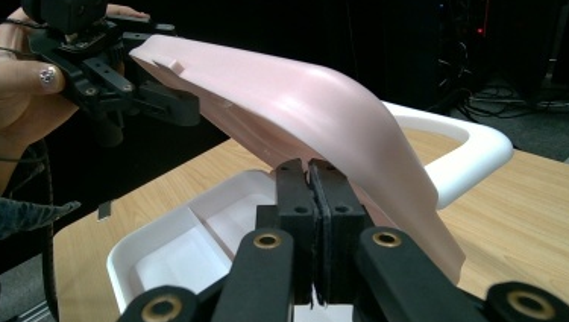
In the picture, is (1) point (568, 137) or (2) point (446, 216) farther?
(1) point (568, 137)

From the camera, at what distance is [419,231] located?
0.133 m

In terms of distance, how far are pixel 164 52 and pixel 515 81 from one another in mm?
1910

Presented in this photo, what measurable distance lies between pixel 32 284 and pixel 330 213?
1.910m

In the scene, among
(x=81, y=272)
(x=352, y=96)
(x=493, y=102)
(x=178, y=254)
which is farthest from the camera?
(x=493, y=102)

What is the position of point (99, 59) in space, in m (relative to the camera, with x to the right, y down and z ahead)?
(-0.137, -0.075, 0.241)

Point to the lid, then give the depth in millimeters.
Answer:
(299, 104), 99 millimeters

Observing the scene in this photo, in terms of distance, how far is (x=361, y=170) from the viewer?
9.7 cm

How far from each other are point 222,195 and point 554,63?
2.104m

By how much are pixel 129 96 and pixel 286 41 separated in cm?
119.5

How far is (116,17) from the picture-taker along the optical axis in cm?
27.3

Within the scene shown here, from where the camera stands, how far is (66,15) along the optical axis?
224mm

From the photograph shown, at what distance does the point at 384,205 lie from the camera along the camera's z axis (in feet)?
0.356

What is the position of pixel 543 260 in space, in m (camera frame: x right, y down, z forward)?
(0.254, 0.098, 0.325)

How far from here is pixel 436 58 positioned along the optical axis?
148.6cm

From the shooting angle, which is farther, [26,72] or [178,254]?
[178,254]

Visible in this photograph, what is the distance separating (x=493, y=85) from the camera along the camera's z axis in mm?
1913

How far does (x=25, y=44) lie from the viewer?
0.773 feet
